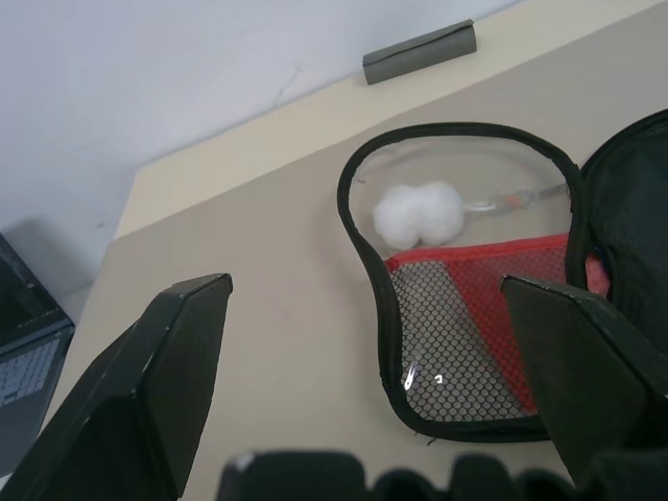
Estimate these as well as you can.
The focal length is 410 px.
[INFO] est. distance point <332, 470> to point <206, 281> (inches): 2
[INFO] est. distance point <449, 323> to point <581, 253> (inches): 3
[INFO] est. distance point <20, 291> to point <527, 282> (inches): 33
